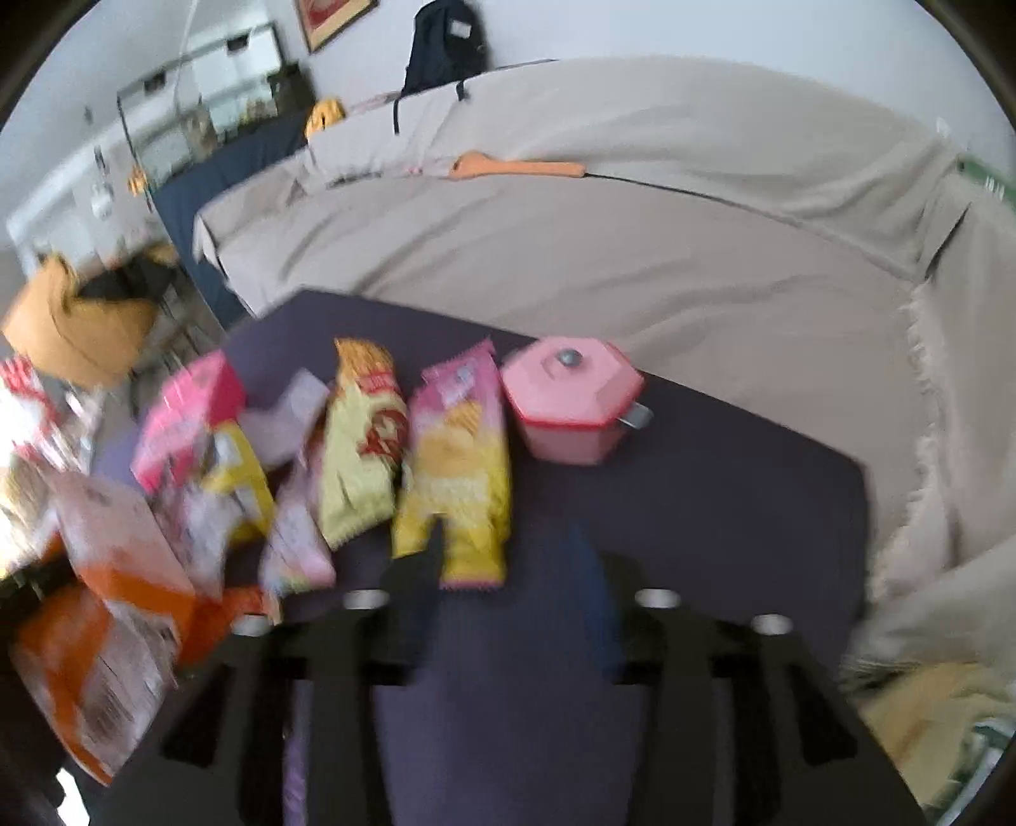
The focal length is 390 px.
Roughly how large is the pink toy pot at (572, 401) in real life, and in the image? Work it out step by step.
Physical size ≈ 6.6 cm
Edges: (554, 337), (604, 458)
Apparent size = √((604 − 554)² + (458 − 337)²) = 131 px
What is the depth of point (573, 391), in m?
0.177
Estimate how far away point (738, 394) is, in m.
0.252
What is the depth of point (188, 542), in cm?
13.8
